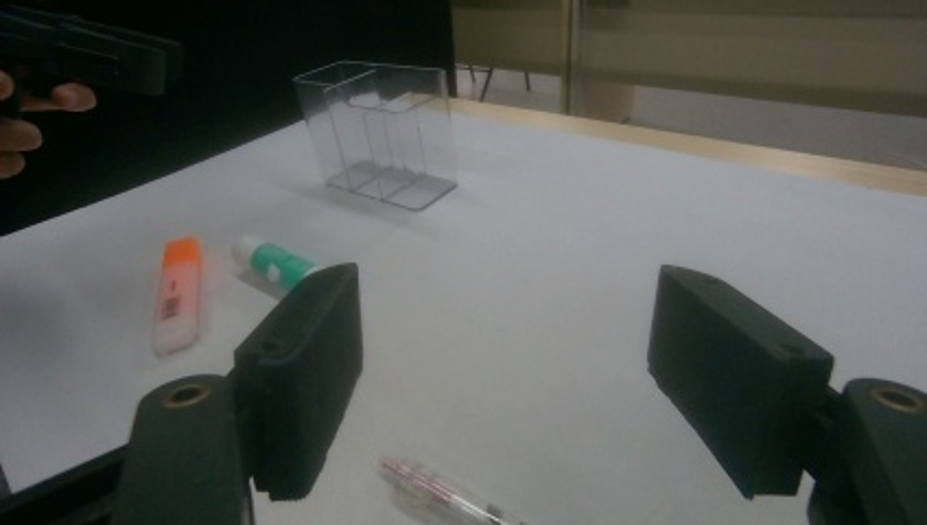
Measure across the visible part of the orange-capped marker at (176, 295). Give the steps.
Actual size ≈ 2.5 cm
Endpoints: (157, 295), (197, 297)
Size in the image = √((197 − 157)² + (297 − 295)²) = 40 px
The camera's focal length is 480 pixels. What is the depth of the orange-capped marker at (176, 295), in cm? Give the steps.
Depth = focal length × actual size / size in the image = 480 × 2.5 / 40 = 30.0 cm
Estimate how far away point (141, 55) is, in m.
0.238
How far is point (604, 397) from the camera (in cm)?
23.5
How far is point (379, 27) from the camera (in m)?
1.313
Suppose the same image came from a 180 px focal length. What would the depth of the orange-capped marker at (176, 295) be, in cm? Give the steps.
Depth = focal length × actual size / size in the image = 180 × 2.5 / 40 = 11.2 cm
